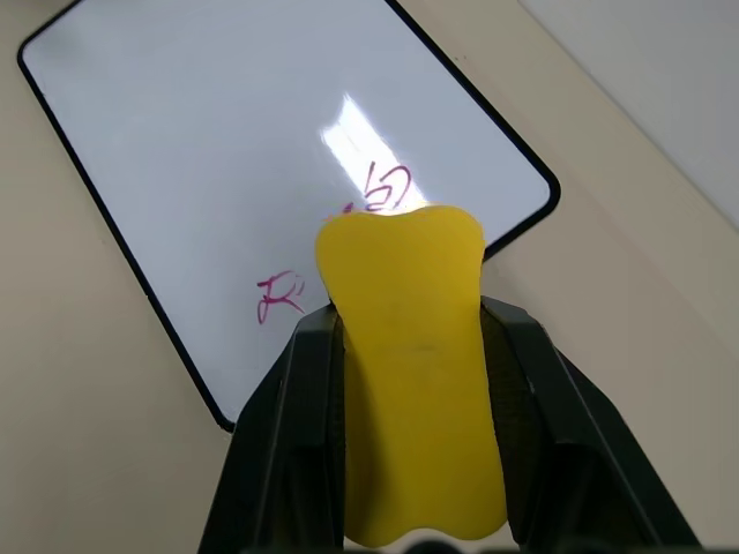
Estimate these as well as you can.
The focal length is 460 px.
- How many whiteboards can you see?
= There is one whiteboard.
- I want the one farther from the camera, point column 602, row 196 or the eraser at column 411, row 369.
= point column 602, row 196
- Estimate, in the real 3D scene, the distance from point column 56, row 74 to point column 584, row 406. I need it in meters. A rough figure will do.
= 0.33
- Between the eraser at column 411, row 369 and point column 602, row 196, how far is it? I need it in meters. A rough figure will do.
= 0.19
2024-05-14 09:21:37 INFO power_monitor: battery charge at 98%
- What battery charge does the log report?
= The log reports a battery charge of 98%.
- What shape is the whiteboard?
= Rectangular with rounded corners
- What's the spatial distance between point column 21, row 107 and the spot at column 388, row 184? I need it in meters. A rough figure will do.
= 0.23
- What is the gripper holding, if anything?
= A yellow block with wavy ends, maybe an eraser
